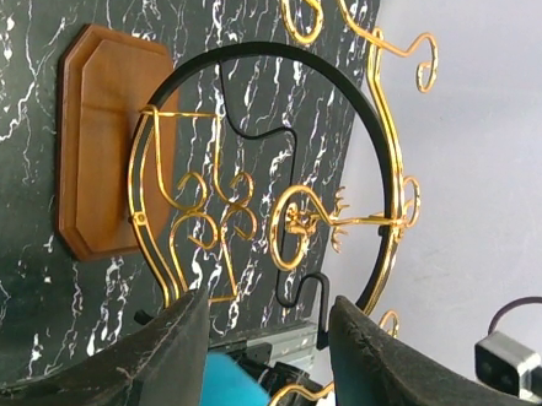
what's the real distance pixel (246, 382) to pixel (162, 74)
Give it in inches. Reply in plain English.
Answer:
Around 12.3 inches, point to point.
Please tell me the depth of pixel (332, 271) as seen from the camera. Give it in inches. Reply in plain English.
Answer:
It's roughly 38.0 inches from the lens.
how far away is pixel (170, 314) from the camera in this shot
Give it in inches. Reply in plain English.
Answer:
Estimated at 4.6 inches.
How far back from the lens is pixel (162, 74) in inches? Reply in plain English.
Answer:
Somewhere near 19.6 inches.
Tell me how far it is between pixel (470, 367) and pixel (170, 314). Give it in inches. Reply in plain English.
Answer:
My estimate is 32.6 inches.
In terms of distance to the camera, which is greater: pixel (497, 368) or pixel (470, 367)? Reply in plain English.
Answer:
The more distant is pixel (470, 367).
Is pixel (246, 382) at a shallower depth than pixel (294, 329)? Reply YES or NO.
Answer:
YES.
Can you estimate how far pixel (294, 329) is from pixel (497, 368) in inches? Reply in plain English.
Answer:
Somewhere around 21.9 inches.
